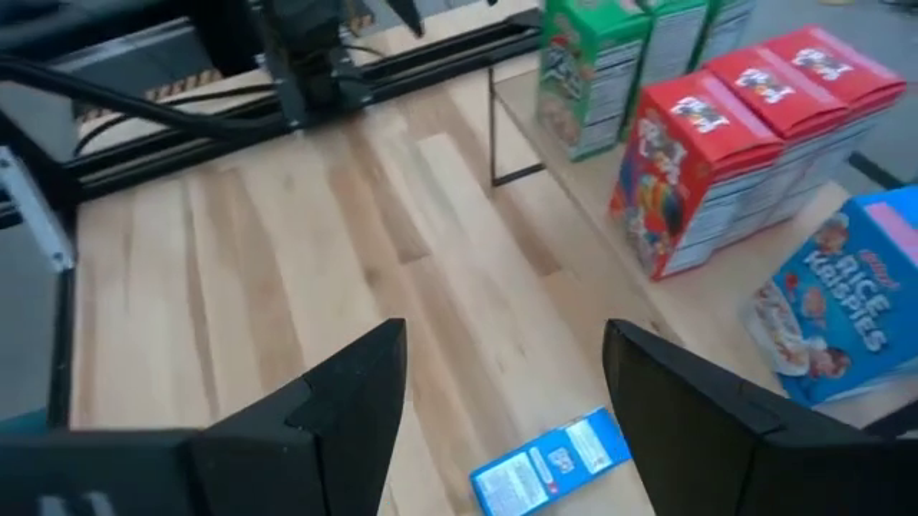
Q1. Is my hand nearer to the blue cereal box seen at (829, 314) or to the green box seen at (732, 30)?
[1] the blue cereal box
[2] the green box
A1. [1] the blue cereal box

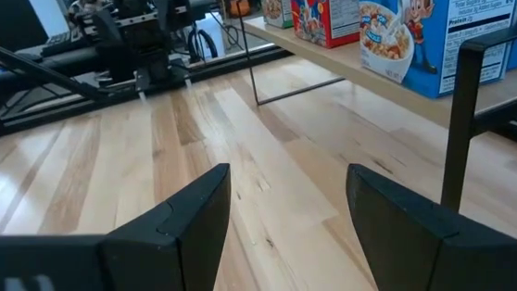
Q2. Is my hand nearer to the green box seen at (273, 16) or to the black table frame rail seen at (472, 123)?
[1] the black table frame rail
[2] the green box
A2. [1] the black table frame rail

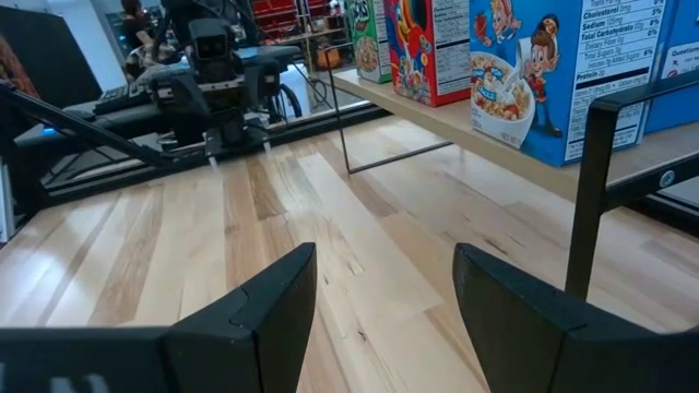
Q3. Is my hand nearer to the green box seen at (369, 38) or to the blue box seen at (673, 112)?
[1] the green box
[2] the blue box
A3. [2] the blue box

